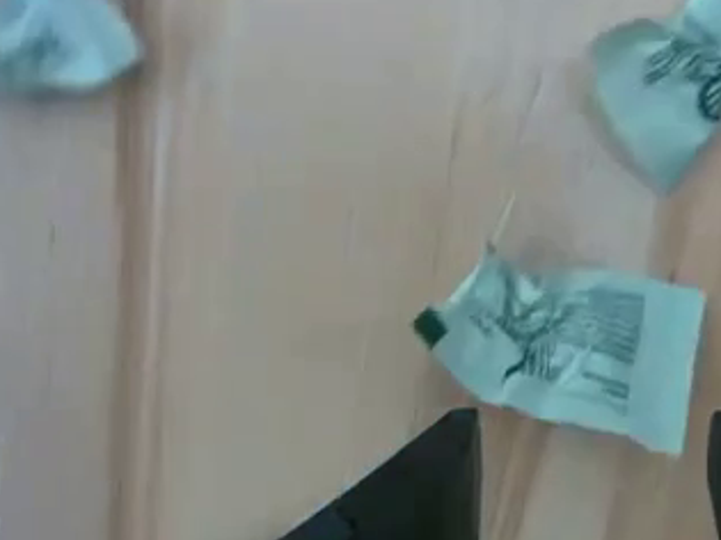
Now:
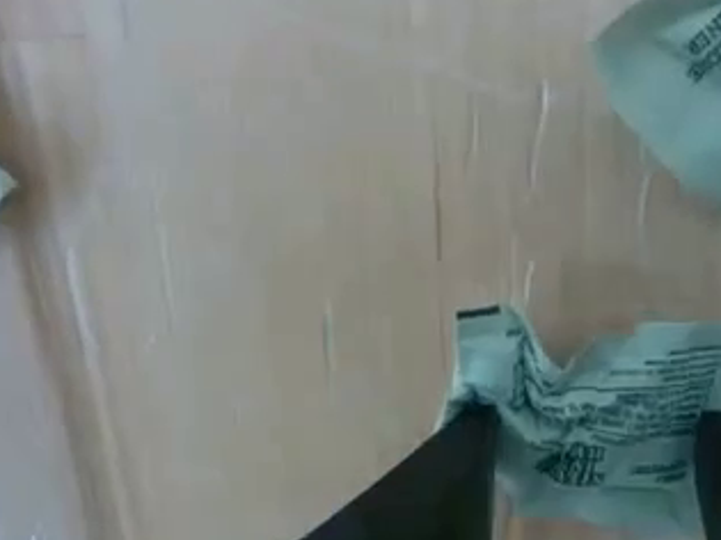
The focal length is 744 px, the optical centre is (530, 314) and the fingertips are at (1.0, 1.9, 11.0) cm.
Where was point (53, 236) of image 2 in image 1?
[154, 108]
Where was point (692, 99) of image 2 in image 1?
[644, 95]
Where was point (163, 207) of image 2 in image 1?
[248, 100]
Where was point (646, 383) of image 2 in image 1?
[591, 313]
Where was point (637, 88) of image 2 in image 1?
[611, 80]
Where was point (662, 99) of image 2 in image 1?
[625, 91]
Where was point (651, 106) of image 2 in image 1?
[617, 94]
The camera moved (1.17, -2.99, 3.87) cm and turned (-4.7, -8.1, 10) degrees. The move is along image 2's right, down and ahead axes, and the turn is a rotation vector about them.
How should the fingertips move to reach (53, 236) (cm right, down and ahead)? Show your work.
In image 1: (154, 108)
Lens distortion: small
With the camera's turn undone = (154, 108) rotated by (4.7, 8.1, -10) degrees = (238, 113)
Shift in x = 238 - 53 = 185 px
Pixels from centre = 238 - 530 = -292 px
Depth = (focal length · move right - pixels from centre · move ahead) / shift = (744 · 1.17 - (-292) · 3.87) / 185 = (870.48 - (-1130.04)) / 185 = 2000.52 / 185 = 10.8 cm
Right of the camera = (x - centre x) · depth / focal length = (53 - 530) · 10.8 / 744 = -6.9 cm
Down from the camera = (y - centre y) · depth / focal length = (236 - 314) · 10.8 / 744 = -1.1 cm
From the fingertips = (right, down, depth) - fingertips = (-6.9, -1.1, 10.8) - (1.0, 1.9, 11.0) = (-7.9, -3.0, -0.2) cm
Between the fingers? no
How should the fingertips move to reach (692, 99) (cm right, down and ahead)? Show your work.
In image 1: (644, 95)
Lens distortion: small
With the camera's turn undone = (644, 95) rotated by (4.7, 8.1, -10) degrees = (711, -8)
Shift in y = -8 - 99 = -107 px
Pixels from centre = -8 - 314 = -322 px
Depth = (focal length · move down - pixels from centre · move ahead) / shift = (744 · (-2.99) - (-322) · 3.87) / (-107) = (-2224.56 - (-1246.14)) / (-107) = -978.42 / (-107) = 9.1 cm
Right of the camera = (x - centre x) · depth / focal length = (692 - 530) · 9.1 / 744 = 2.0 cm
Down from the camera = (y - centre y) · depth / focal length = (99 - 314) · 9.1 / 744 = -2.6 cm
From the fingertips = (right, down, depth) - fingertips = (2.0, -2.6, 9.1) - (1.0, 1.9, 11.0) = (1.0, -4.5, -1.9) cm
Between the fingers? no
